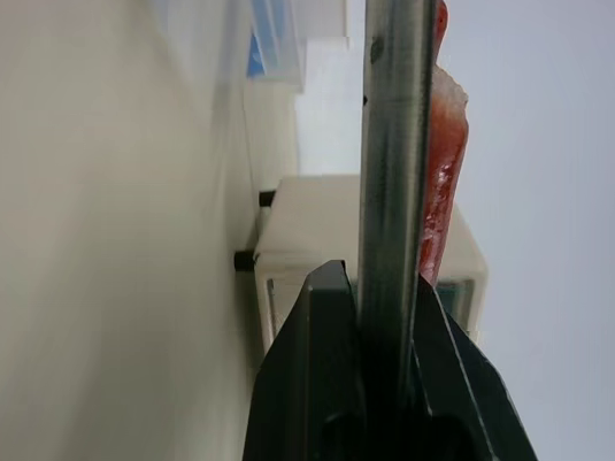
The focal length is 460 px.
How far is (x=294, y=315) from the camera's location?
0.237ft

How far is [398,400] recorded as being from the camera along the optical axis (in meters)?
0.06

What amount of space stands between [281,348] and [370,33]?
0.149ft

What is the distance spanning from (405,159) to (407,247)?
1.1cm

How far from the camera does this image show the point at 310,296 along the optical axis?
73 millimetres

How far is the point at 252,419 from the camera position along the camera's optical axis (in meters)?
0.06

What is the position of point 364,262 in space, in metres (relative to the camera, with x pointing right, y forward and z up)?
(0.008, 0.061, -0.004)

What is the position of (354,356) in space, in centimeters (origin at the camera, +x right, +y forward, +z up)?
(0.6, 6.1, -1.7)

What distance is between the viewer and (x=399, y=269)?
59 millimetres

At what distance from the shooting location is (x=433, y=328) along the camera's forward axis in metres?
0.07

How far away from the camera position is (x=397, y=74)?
2.24 inches

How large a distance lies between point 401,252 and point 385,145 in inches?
0.55

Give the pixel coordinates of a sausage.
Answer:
[443,159]

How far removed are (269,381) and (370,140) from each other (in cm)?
3.6

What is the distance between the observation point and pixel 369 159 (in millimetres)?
60
